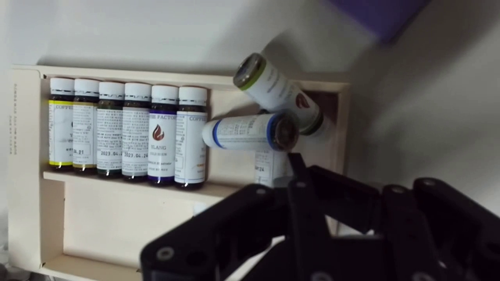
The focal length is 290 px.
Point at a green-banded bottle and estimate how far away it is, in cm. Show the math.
Location: (281, 91)
Edge pixels: (267, 110), (291, 81)
Span in the image = √((291 - 267)² + (110 - 81)²) = 38 px
Physical span ≈ 2.2 cm
Depth = focal length × physical span / span in the image = 290 × 2.2 / 38 = 16.8 cm
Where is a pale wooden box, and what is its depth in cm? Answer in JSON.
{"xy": [27, 168], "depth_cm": 24.4}
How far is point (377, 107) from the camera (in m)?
0.207
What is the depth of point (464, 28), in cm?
19.3
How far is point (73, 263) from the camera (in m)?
0.265
